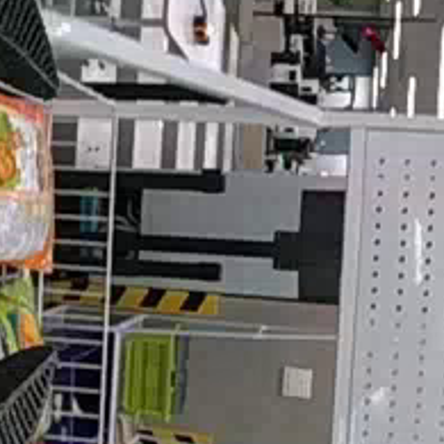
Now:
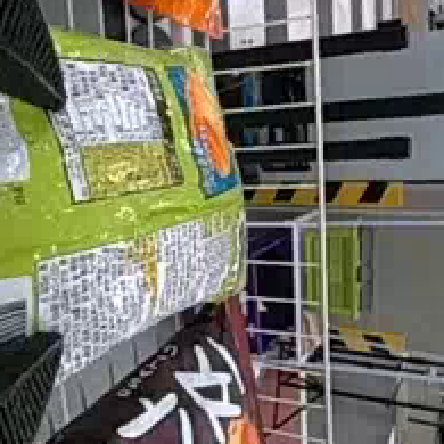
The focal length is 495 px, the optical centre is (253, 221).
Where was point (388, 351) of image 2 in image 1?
out of view
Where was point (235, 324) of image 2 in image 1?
out of view
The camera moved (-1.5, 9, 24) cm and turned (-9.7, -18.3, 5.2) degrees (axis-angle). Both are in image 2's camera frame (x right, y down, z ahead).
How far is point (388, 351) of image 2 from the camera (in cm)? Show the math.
Match in image 1: out of view, so can't triangulate
Estimated depth ≈ 201.5 cm
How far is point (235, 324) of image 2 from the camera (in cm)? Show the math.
Match in image 1: out of view, so can't triangulate
Estimated depth ≈ 31.4 cm
